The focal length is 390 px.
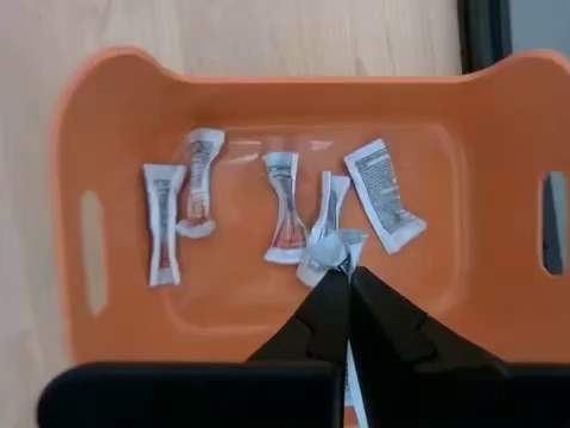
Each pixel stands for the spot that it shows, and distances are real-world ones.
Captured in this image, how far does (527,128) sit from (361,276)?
0.131 m

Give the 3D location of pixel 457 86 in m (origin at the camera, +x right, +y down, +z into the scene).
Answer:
(0.080, -0.059, 0.173)

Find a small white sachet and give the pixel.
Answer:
(327, 249)

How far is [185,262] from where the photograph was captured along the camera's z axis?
208mm

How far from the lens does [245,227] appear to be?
8.24 inches

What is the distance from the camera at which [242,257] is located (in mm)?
210

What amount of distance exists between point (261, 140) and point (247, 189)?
2.7 centimetres

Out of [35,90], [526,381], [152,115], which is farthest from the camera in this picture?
[35,90]

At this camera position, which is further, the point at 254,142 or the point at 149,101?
the point at 254,142

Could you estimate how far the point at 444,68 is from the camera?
0.703ft

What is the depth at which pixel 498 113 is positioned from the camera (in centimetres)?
18.1

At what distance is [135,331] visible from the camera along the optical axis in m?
0.182

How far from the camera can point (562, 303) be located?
0.531 ft

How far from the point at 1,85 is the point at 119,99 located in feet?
0.299

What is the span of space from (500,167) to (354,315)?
15.3 cm

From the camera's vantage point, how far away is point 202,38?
0.668 feet

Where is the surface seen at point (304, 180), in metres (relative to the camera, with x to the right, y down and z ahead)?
(0.011, -0.018, 0.211)

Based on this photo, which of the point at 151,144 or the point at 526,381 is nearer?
the point at 526,381
